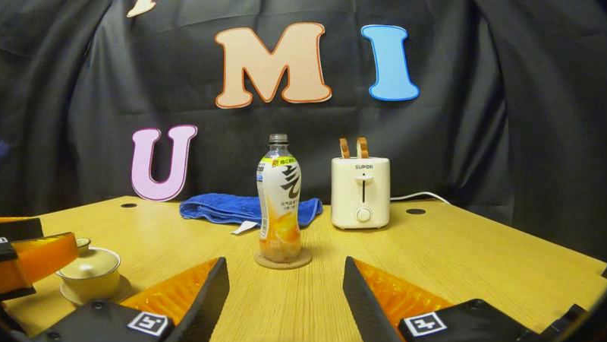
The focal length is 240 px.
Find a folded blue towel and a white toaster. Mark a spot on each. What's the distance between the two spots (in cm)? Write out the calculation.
Folded blue towel: at (228, 207), depth ≈ 60.2 cm
White toaster: at (361, 191), depth ≈ 48.3 cm
Gap across the image ≈ 31.4 cm
Depth gap = 60.2 - 48.3 = 11.9 cm
Total distance = √(gap across the image² + depth gap²) = √(31.4² + 11.9²) = 33.6 cm
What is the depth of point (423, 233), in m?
0.44
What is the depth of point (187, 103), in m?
0.79
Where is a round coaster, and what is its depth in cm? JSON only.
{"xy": [283, 261], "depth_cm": 35.9}
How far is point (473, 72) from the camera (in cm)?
61.5
